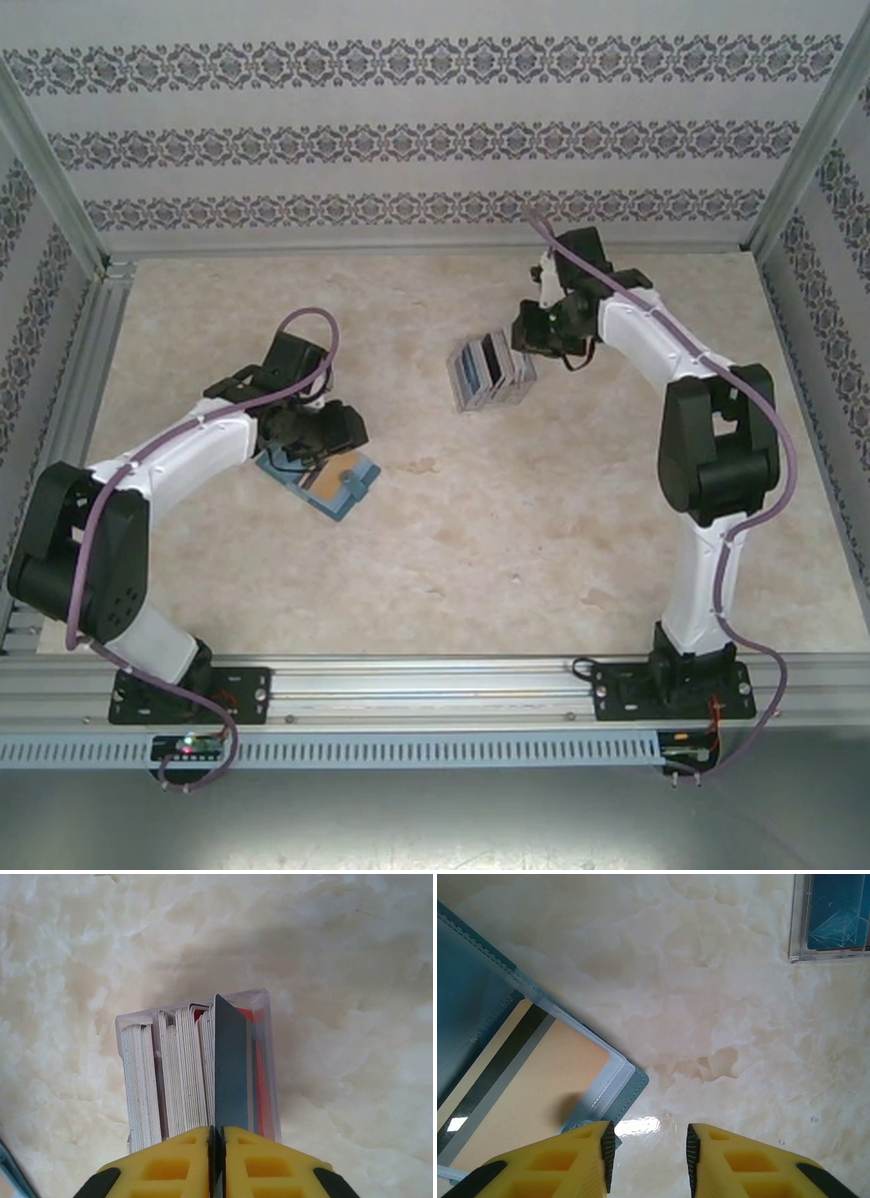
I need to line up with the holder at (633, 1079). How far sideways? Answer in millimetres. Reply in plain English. About 11 mm to the left.
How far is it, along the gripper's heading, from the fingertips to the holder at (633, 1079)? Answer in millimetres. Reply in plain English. The holder at (633, 1079): 67 mm.
